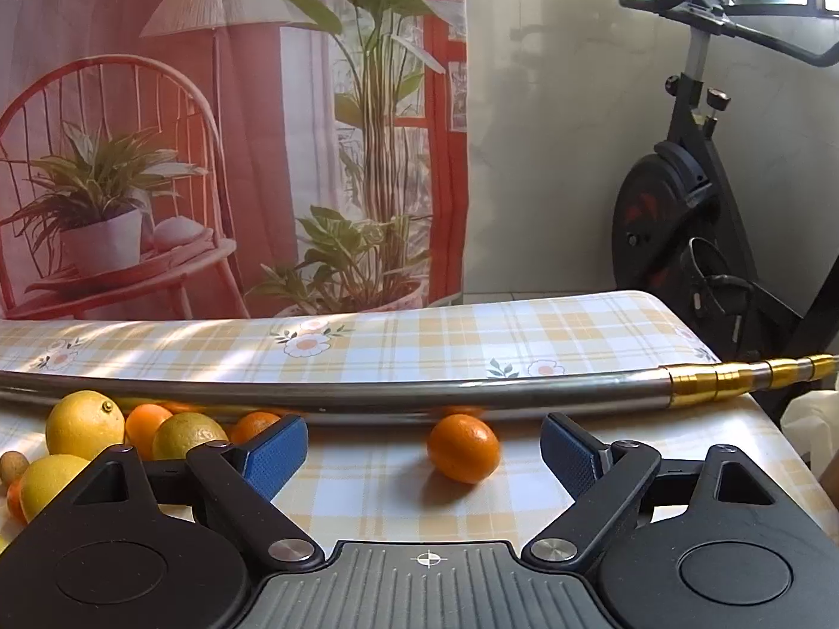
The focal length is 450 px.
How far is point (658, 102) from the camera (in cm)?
110.0
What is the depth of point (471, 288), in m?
1.392
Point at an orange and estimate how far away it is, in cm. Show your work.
Position in the image: (462, 443)
Edges: (441, 471), (487, 425)
Span in pixels = √((487 - 441)² + (471 - 425)²) = 65 px
Actual span ≈ 3.4 cm
Depth = focal length × actual span / span in pixels = 450 × 3.4 / 65 = 23.5 cm
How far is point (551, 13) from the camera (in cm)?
102.0
